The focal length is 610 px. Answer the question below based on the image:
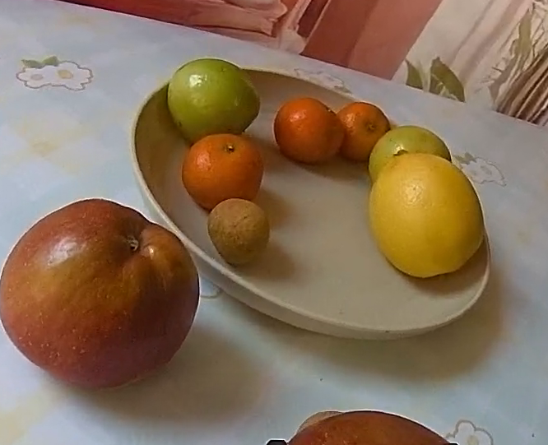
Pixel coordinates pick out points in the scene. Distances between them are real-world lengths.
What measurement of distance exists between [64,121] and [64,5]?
0.15 metres

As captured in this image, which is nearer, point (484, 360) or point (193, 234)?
point (193, 234)

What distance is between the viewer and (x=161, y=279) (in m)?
0.19

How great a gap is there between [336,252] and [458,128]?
0.795 ft

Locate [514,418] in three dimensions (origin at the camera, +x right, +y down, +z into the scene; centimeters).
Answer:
(11.5, 9.3, 27.1)

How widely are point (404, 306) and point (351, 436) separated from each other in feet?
0.50

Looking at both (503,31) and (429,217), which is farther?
(503,31)

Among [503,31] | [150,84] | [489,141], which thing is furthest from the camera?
[503,31]

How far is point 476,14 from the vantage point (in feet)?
1.96

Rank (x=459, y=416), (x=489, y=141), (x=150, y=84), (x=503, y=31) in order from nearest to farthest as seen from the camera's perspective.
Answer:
(x=459, y=416) → (x=150, y=84) → (x=489, y=141) → (x=503, y=31)

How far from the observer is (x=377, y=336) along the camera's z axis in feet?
0.82

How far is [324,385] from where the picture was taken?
0.25 meters

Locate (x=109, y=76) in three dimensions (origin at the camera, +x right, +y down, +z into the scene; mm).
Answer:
(-100, -89, 357)

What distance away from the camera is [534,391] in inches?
11.39

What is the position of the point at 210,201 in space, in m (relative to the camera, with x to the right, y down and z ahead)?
(-0.029, -0.010, 0.280)

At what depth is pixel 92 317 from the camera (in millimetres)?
178

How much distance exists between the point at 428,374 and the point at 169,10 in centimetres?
40.9

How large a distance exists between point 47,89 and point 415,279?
22.8cm

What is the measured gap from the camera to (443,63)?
0.64 metres

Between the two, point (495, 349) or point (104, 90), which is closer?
point (495, 349)

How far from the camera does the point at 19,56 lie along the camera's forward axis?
34.3 centimetres

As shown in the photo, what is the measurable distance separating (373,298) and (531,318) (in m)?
0.11

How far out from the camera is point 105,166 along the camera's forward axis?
11.70 inches
